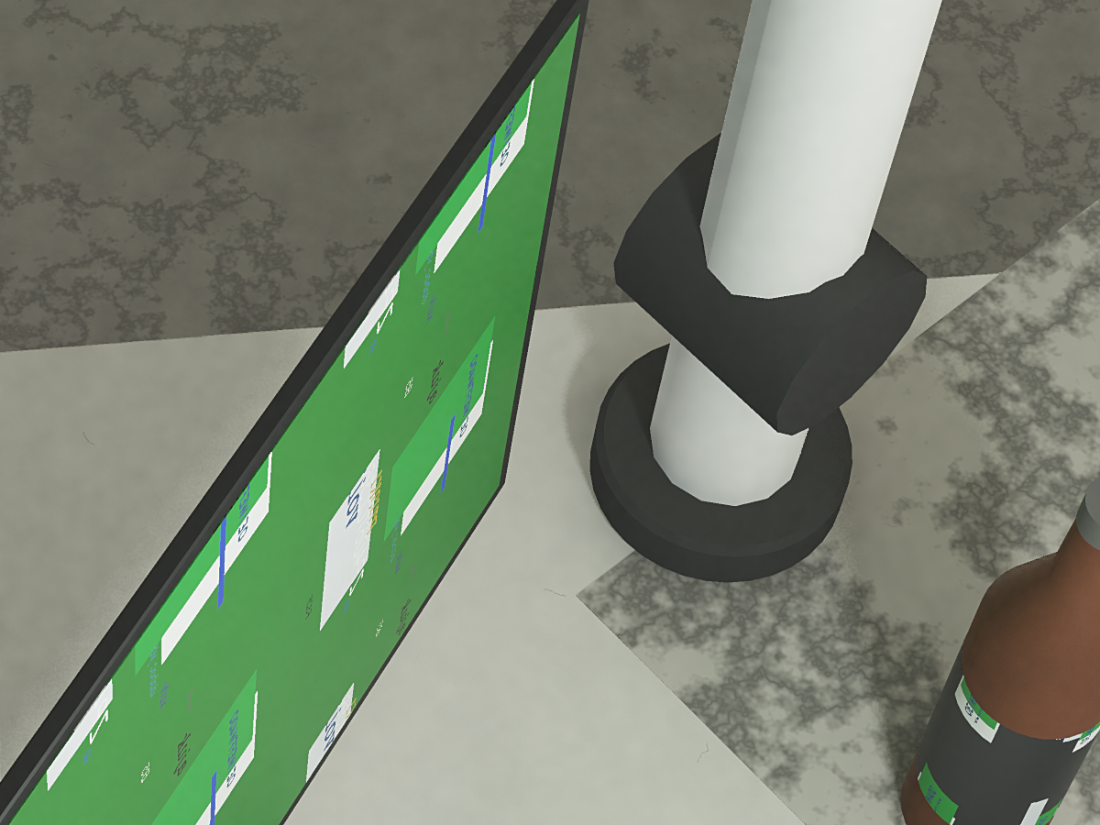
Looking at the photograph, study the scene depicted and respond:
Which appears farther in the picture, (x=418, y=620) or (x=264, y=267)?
(x=264, y=267)

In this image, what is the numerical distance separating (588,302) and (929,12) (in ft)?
4.867

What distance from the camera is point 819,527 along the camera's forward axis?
172.6 cm

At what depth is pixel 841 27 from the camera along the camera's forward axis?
139.3 cm

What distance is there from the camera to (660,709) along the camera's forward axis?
1694 mm

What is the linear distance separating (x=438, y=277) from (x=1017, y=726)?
42.1cm

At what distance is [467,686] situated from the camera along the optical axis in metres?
1.690

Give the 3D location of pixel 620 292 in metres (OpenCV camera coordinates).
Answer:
(0.062, -0.105, 2.892)

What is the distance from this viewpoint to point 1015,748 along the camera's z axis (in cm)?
154.8

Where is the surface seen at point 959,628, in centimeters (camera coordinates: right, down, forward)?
(21.7, 11.4, 173.8)

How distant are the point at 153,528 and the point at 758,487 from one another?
0.318 m

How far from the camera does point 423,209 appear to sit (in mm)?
1212

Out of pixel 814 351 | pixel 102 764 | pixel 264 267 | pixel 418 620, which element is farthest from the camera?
pixel 264 267

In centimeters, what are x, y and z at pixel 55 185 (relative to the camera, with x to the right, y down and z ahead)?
(-43.6, -20.0, 289.2)

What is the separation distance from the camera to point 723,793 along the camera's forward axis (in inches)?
65.81

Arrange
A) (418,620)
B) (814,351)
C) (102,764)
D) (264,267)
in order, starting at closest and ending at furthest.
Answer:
(102,764), (814,351), (418,620), (264,267)

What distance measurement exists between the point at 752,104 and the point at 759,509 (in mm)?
319

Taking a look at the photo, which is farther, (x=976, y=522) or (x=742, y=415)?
(x=976, y=522)

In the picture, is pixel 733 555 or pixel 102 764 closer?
pixel 102 764

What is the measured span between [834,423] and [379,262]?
0.604 m

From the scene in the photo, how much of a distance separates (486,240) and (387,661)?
0.287 metres

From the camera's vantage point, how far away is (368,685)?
4.961 ft

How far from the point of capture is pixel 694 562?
1.720 m
